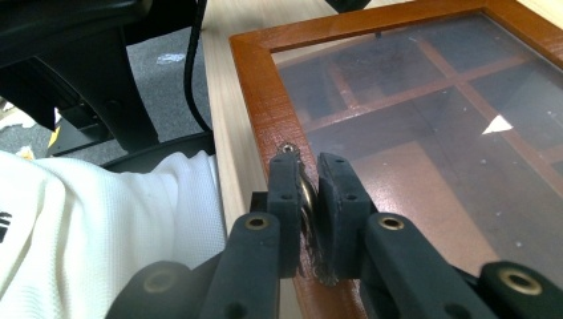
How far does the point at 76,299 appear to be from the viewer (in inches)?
8.09

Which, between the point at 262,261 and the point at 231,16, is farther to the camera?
the point at 231,16

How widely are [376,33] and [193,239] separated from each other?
23.8 cm

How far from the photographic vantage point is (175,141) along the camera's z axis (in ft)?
1.48

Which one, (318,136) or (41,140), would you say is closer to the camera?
(318,136)

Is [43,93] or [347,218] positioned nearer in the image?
[347,218]

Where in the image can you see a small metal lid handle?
[290, 149]

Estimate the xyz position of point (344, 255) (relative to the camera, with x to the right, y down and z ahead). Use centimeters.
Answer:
(1.9, 2.8, 8.4)

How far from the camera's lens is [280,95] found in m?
0.18

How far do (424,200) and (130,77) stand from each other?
1.256 feet

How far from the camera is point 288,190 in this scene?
8.6 centimetres

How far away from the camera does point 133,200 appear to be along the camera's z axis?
0.29m

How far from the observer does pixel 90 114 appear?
128.7cm

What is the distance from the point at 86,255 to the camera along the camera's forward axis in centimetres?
22.5

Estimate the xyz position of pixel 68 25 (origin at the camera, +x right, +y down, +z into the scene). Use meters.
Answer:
(-0.213, -0.134, 0.287)

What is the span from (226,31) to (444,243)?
319 millimetres

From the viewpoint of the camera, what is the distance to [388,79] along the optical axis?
0.672 feet

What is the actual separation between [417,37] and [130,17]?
0.28m
